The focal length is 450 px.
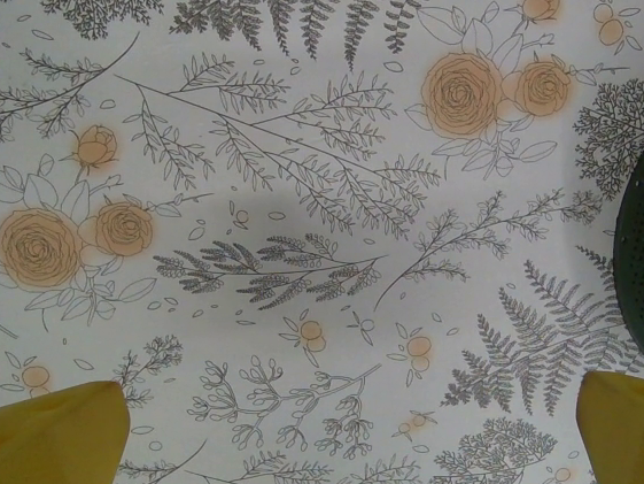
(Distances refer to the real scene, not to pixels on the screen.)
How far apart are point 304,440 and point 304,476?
22 millimetres

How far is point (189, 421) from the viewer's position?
0.238 metres

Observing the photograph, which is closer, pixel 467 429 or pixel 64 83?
pixel 64 83

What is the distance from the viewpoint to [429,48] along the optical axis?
208 mm

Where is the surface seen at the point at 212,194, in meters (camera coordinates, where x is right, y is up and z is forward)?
(-0.052, 0.023, 0.217)

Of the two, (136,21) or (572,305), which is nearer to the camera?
(136,21)

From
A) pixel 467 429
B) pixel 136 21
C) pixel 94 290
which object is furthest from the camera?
pixel 467 429

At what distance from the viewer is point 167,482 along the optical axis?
0.244 meters

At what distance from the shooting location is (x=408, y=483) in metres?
0.251

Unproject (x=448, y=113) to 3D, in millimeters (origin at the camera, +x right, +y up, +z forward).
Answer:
(62, 63, 214)

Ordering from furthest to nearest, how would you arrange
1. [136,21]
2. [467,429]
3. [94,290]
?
[467,429], [94,290], [136,21]

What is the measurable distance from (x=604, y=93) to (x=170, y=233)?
0.226 m

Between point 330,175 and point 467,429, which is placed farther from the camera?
point 467,429

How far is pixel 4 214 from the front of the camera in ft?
0.702

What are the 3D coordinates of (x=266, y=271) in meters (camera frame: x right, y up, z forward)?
(-0.027, -0.015, 0.225)

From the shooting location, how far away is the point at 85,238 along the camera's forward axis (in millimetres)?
218

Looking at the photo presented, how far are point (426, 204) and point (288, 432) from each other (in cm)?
14.2

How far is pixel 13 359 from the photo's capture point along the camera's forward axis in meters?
0.227

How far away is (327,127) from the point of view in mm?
213

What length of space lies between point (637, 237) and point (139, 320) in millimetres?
260

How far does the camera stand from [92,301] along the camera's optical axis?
0.734 ft

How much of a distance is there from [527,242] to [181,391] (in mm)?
195

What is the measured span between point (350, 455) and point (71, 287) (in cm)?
16.9
